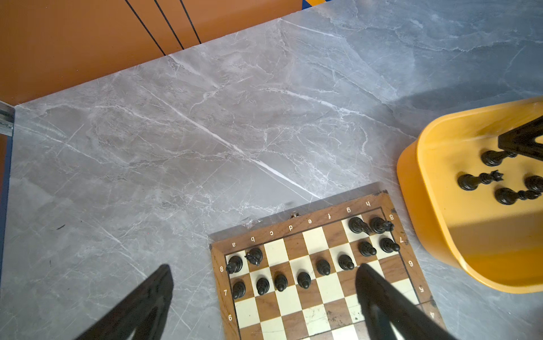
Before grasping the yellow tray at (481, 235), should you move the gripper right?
yes

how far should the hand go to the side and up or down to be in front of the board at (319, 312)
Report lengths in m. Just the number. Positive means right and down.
[0.065, 0.151]

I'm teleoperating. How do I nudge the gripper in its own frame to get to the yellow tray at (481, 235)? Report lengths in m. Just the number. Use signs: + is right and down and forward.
[0.266, 0.086, 0.107]

